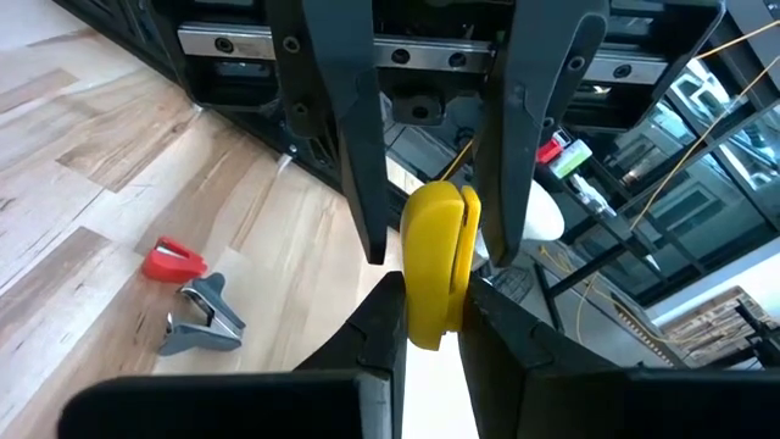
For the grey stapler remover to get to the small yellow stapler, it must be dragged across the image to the right.
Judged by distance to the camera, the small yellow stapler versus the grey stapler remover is closer.
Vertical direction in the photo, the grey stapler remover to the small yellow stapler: up.
